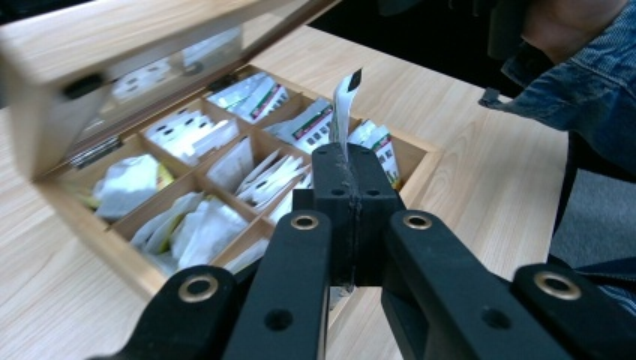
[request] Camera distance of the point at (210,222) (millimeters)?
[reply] 222 millimeters.
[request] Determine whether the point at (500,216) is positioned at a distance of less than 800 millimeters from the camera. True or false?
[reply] True.
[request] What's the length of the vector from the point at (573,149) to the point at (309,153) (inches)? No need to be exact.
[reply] 13 inches.
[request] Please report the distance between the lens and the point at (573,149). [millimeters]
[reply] 395 millimeters.
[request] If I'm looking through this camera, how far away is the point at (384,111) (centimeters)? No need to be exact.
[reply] 44 centimeters.
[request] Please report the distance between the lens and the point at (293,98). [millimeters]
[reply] 325 millimeters.
